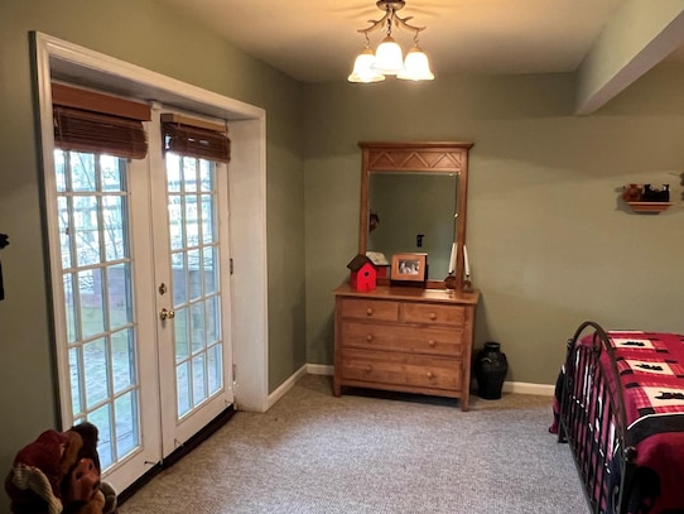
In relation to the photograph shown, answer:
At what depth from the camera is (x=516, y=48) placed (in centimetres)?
326

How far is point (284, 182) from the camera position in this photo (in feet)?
13.4

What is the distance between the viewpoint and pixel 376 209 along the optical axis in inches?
171

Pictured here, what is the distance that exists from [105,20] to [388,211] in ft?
8.12

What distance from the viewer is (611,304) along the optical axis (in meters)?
3.97

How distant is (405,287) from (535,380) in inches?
48.3

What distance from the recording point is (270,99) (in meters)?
3.80

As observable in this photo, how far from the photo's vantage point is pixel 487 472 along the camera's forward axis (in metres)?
2.98

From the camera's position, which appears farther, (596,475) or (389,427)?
(389,427)

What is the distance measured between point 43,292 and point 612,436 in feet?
7.45

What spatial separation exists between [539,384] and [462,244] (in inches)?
48.3

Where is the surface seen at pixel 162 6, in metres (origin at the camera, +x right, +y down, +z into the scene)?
(-0.82, -1.15, 2.62)

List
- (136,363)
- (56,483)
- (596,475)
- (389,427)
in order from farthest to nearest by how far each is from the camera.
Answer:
(389,427) > (136,363) > (596,475) > (56,483)

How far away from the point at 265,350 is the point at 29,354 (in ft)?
6.29

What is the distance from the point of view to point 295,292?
4.39 m

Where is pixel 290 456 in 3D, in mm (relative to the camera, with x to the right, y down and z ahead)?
(-291, 1141, 3170)

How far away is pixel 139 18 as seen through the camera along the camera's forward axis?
8.15 feet

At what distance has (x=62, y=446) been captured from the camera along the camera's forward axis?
185 cm

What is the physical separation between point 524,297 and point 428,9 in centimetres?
232

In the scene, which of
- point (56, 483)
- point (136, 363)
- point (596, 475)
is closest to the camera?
point (56, 483)

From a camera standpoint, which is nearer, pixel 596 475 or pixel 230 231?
pixel 596 475

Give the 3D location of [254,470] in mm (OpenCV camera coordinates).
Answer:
(-475, 1160, 3021)

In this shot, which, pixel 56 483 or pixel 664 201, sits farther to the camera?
pixel 664 201
